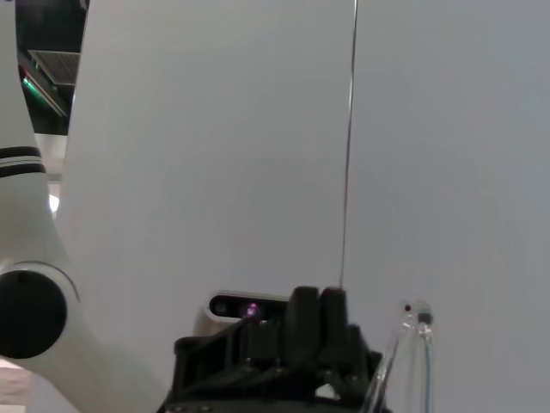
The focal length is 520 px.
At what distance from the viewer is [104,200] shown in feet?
2.357

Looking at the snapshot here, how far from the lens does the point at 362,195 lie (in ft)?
2.363

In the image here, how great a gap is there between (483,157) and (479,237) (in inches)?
4.42

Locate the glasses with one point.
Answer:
(411, 353)

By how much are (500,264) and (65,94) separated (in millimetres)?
5586

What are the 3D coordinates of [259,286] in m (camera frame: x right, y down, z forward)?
(-0.029, 0.106, 0.699)

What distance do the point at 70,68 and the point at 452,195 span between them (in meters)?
5.198

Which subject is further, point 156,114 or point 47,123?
point 47,123

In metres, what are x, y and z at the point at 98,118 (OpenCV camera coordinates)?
(-0.253, -0.124, 0.726)

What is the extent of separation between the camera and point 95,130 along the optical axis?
726mm

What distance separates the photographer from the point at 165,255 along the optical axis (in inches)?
27.75

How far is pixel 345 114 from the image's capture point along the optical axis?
732mm

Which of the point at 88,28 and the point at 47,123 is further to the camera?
the point at 47,123

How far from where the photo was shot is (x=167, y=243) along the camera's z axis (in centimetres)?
70.8

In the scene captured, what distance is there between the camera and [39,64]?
5027 millimetres

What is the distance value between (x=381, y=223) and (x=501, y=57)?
0.297 m

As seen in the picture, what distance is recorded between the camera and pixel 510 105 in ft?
2.445
